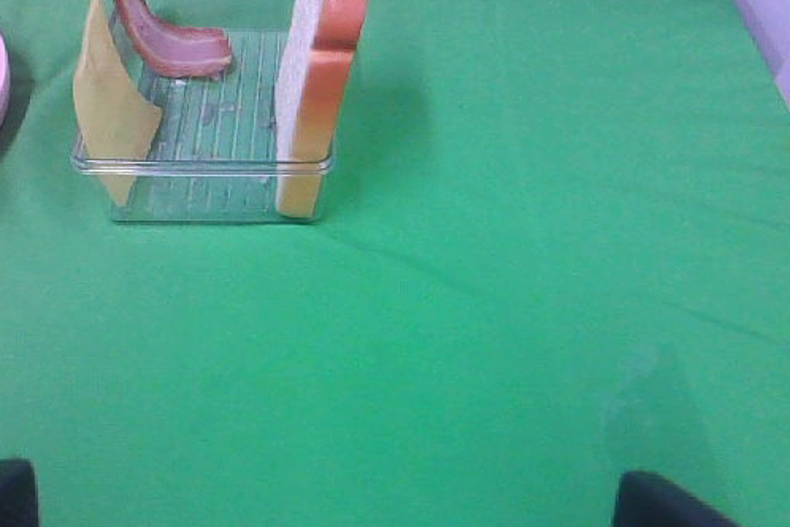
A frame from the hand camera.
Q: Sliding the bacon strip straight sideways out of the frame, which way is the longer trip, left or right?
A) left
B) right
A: B)
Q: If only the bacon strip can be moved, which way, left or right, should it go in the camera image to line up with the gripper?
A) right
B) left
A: A)
